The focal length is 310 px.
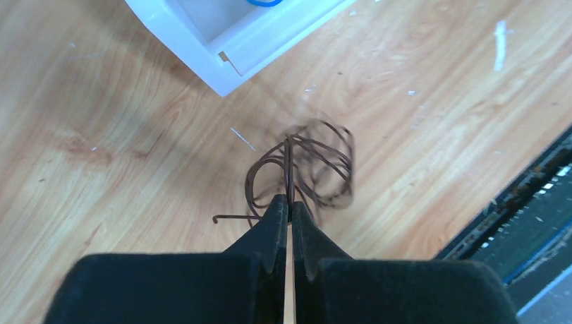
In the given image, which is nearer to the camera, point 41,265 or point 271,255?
point 271,255

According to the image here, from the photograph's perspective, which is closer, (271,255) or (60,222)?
(271,255)

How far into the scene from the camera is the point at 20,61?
164 millimetres

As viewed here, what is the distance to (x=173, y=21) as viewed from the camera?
0.11m

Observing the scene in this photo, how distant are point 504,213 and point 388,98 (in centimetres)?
17.8

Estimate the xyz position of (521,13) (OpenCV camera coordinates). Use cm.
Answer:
(16.4, -10.4, 20.9)

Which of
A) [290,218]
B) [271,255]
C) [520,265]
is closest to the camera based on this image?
[271,255]

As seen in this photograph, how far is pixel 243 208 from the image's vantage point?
223 millimetres

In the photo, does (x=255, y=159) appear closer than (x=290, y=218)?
No

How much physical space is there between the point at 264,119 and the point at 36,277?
0.630 ft

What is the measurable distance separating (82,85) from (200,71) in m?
0.09

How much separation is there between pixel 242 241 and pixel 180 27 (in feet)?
0.26

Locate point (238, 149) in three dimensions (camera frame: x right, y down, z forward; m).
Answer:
(-0.032, -0.008, 0.205)

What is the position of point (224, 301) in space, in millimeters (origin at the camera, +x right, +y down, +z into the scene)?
(-6, 14, 31)

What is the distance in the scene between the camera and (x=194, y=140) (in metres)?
0.20

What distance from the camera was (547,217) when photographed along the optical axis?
29.1cm

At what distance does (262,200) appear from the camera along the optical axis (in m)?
0.22

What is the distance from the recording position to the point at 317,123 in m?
0.21

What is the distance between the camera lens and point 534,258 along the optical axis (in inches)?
12.05

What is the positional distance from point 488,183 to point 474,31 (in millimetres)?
130

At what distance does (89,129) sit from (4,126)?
0.04 meters

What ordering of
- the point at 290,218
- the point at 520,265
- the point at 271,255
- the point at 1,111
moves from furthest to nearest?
1. the point at 520,265
2. the point at 1,111
3. the point at 290,218
4. the point at 271,255

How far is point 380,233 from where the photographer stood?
0.26 meters
